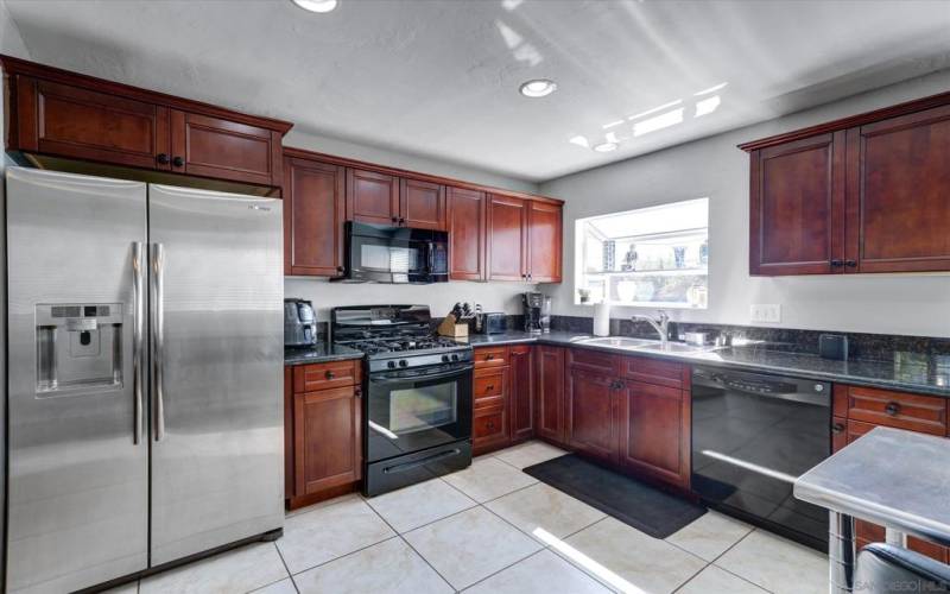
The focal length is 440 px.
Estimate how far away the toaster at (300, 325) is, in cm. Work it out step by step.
Edge pixels: (300, 298), (300, 347)
True size ≈ 32.2 cm
Size in the image = 347 − 298 = 49 px
Depth = focal length × true size ÷ size in the image = 440 × 32.2 ÷ 49 = 289.1 cm
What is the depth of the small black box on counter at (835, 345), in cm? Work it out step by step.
Edge pixels: (818, 347), (848, 347)
True size ≈ 17.3 cm
Size in the image = 848 − 818 = 30 px
Depth = focal length × true size ÷ size in the image = 440 × 17.3 ÷ 30 = 253.7 cm
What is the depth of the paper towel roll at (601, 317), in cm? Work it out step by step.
Edge pixels: (602, 301), (601, 337)
True size ≈ 30.7 cm
Size in the image = √((602 − 601)² + (337 − 301)²) = 36 px
Depth = focal length × true size ÷ size in the image = 440 × 30.7 ÷ 36 = 375.2 cm
